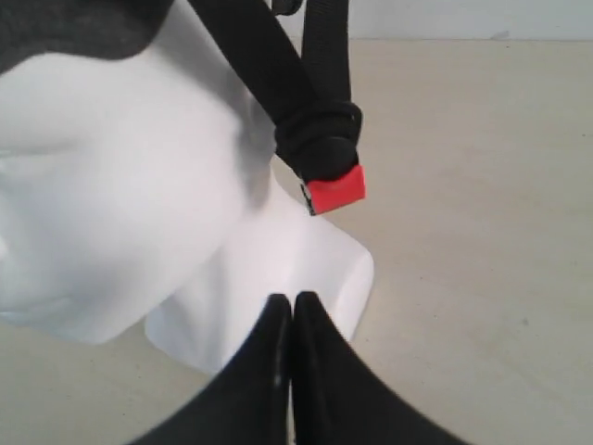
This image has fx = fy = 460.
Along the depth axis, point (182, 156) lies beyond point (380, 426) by 10.3 cm.
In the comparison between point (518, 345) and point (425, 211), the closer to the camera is point (518, 345).
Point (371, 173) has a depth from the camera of 45.8 cm.
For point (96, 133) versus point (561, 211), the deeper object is point (561, 211).
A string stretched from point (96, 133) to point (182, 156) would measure 3.2 cm.
